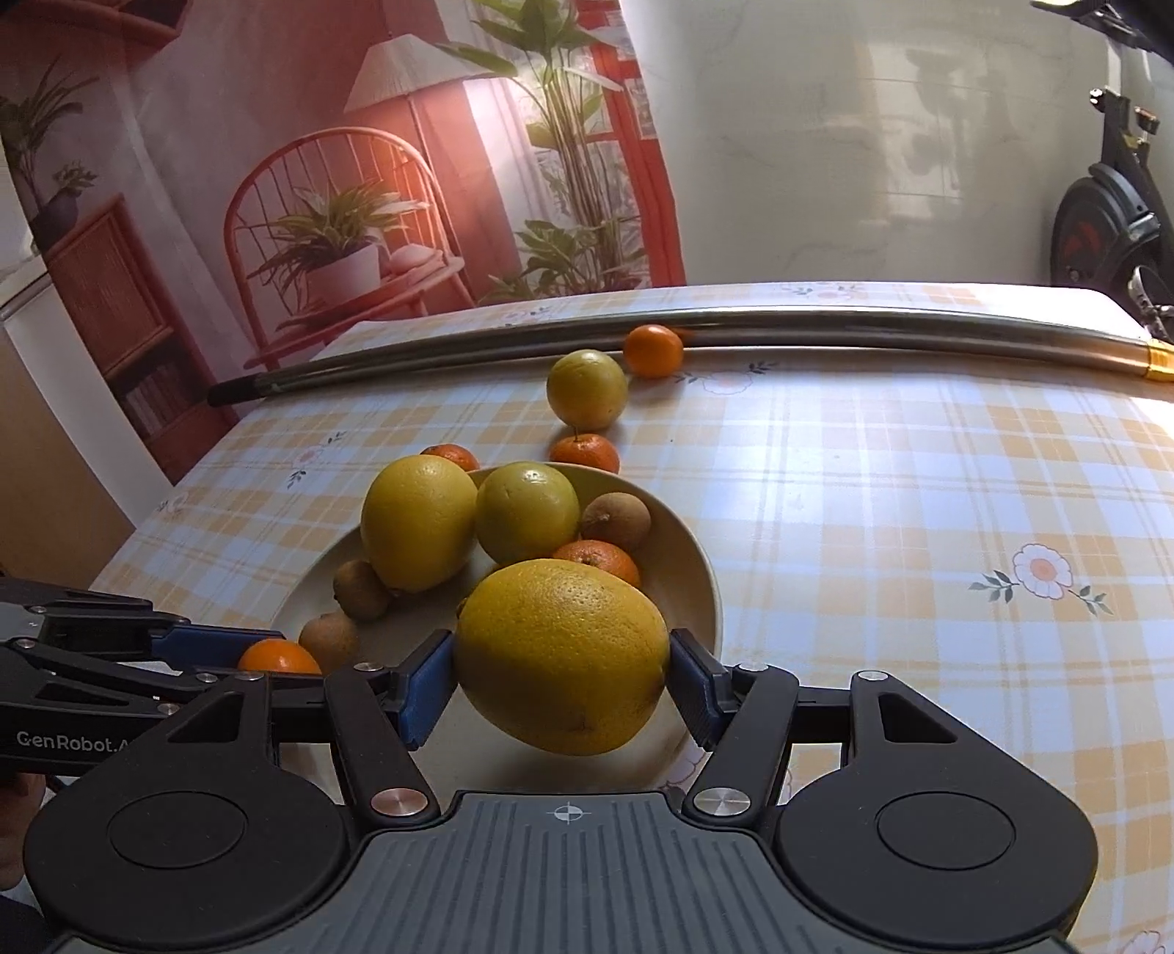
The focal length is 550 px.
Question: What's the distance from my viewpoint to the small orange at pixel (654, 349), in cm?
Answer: About 33.2 centimetres.

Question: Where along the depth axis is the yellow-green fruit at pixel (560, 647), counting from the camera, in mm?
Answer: About 116 millimetres.

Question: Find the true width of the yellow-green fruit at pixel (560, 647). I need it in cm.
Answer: About 5.1 centimetres.

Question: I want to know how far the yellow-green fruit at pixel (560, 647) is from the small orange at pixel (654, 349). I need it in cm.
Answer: About 25.9 centimetres.

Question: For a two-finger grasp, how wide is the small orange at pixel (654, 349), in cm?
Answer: About 3.9 centimetres.

